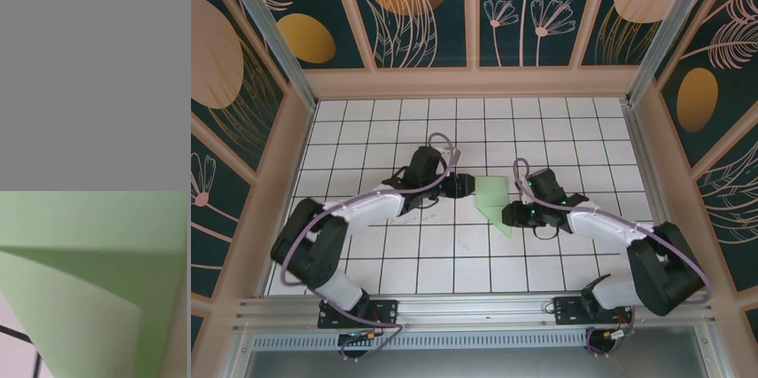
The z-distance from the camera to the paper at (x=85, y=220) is 5.8 inches.
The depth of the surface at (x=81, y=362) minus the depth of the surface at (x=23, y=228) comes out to -1.0 inches.
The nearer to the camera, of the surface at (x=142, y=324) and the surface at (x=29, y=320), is the surface at (x=142, y=324).
